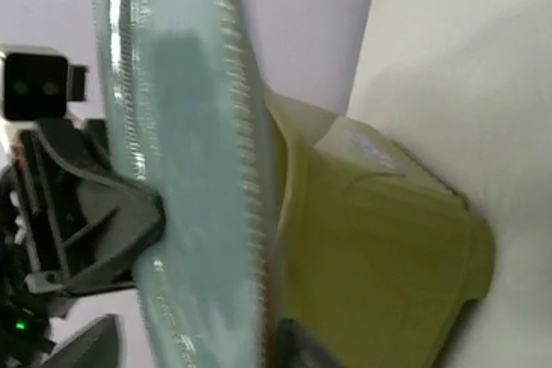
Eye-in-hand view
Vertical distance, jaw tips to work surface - 24.0 cm.
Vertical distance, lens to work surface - 26.1 cm.
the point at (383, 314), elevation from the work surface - 7.7 cm.
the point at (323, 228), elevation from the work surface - 14.0 cm.
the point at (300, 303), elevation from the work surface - 14.0 cm.
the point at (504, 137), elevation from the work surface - 0.0 cm.
